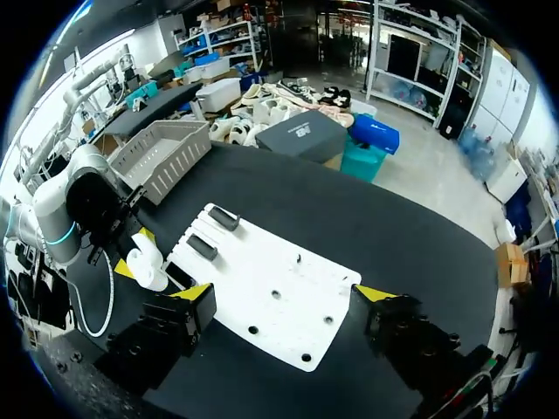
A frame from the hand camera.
Q1. What is the distance between the camera and the point at column 209, row 247? Tell me briefly.
A1. The point at column 209, row 247 sits 10.5in from the camera.

Q2. Depth of the point at column 266, row 163 from the viewer? Answer in a sentence.
A2. The point at column 266, row 163 is at a depth of 15.4in.

Q3. 4in: is the point at column 389, row 336 farther than that from the camera? Yes or no?
A3. no

Q4. From this vantage point, how far off is the point at column 271, row 259? Answer in a sentence.
A4. From the look of it, the point at column 271, row 259 is 10.5in from the camera.

Q5. What is the depth value of the point at column 317, row 247? Answer in a sentence.
A5. The camera sees the point at column 317, row 247 at a depth of 11.0in.

